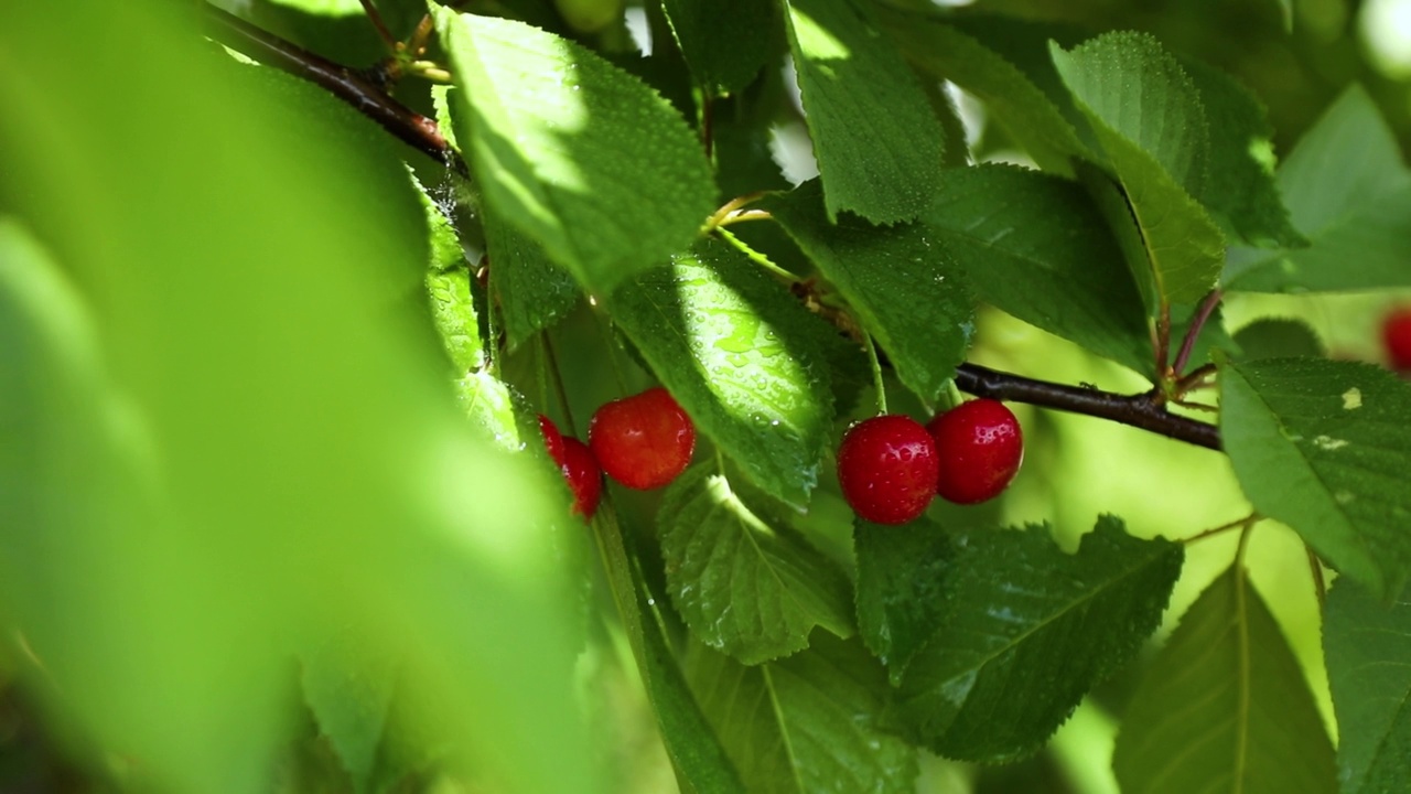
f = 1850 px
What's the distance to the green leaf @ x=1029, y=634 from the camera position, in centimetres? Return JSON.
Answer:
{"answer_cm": 39.9}
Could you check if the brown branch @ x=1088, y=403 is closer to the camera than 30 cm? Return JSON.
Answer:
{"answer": false}
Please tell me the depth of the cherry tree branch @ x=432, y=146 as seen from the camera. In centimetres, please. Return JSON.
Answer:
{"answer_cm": 35.7}
